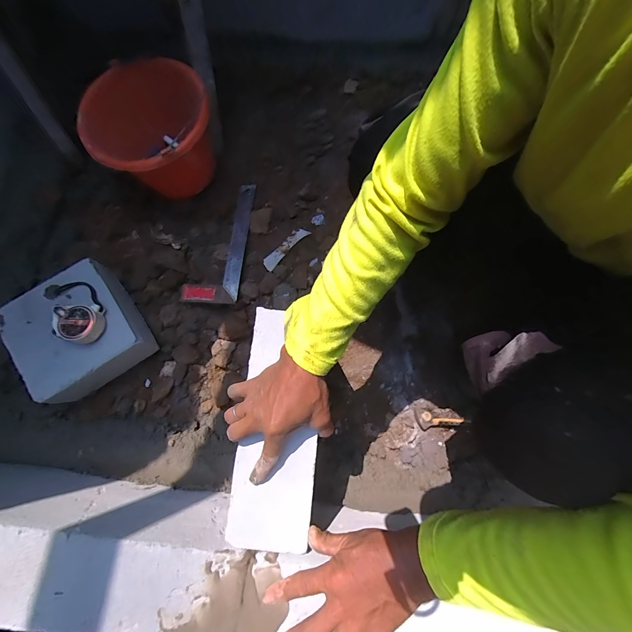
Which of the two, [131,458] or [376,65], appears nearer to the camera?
[131,458]

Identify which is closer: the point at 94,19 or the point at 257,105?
the point at 94,19

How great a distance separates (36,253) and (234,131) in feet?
1.727

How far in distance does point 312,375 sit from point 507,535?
0.218m

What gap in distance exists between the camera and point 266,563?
33.9 centimetres

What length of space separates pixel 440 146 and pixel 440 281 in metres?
0.409

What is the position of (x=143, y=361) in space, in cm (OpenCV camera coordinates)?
(-36.4, 9.6, 62.8)

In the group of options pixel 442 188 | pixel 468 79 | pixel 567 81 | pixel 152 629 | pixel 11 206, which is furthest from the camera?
pixel 11 206

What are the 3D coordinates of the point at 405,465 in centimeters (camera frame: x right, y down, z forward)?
(17.6, 29.5, 58.6)

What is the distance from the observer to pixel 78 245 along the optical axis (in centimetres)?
65.8

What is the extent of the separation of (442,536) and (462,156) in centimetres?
34.7

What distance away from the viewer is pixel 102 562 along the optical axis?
1.108 ft

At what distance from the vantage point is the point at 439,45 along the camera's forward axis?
2.252 ft

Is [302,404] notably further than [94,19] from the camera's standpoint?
No

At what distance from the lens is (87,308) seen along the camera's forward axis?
516 mm

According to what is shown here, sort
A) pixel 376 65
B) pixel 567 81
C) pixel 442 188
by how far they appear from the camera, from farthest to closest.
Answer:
pixel 376 65 → pixel 442 188 → pixel 567 81

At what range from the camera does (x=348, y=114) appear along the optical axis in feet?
2.373

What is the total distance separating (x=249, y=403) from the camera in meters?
0.353

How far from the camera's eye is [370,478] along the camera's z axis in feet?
1.773

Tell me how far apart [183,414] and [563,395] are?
23.98 inches

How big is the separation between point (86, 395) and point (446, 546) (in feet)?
2.211

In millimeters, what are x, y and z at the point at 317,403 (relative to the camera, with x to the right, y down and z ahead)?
(2, 98, 335)

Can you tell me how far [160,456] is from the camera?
0.545 meters
